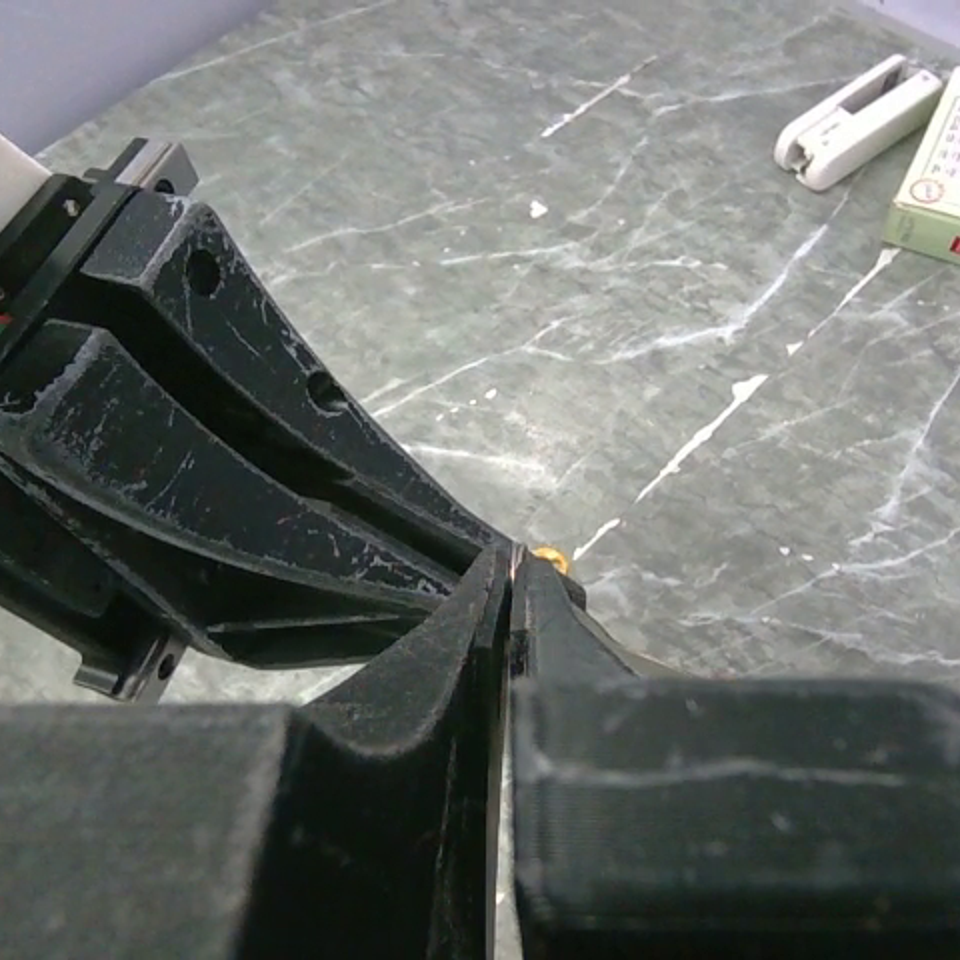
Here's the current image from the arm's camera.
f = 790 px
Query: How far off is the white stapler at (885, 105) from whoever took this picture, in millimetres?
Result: 457 millimetres from the camera.
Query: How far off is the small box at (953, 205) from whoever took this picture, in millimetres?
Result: 412 millimetres from the camera.
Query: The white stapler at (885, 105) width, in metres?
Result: 0.044 metres, roughly.
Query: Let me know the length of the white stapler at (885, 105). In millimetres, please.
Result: Estimated 100 millimetres.
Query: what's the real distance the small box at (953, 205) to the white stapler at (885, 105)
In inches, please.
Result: Roughly 3.5 inches.
